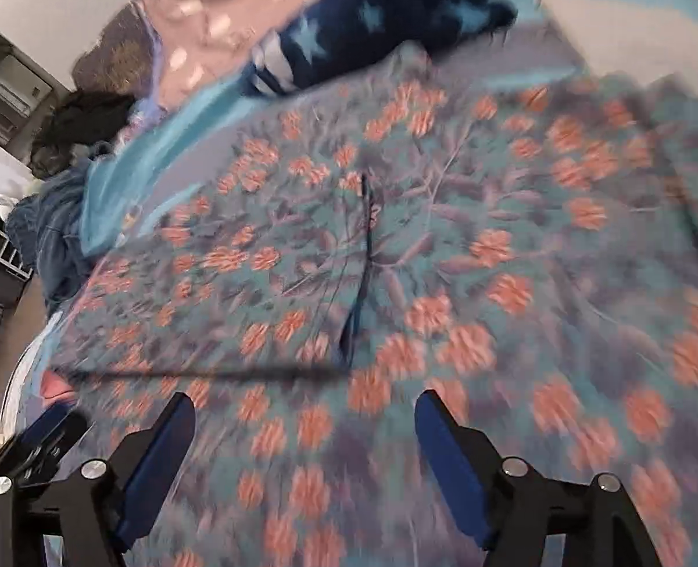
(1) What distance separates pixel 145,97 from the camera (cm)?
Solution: Close to 87 cm.
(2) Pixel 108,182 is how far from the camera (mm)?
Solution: 693 mm.
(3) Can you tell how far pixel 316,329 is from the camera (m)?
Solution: Depth: 0.17 m.
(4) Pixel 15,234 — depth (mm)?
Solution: Somewhere near 761 mm.
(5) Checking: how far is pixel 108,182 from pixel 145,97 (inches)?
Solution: Around 15 in, point to point.
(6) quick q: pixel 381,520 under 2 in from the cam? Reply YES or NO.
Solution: NO.
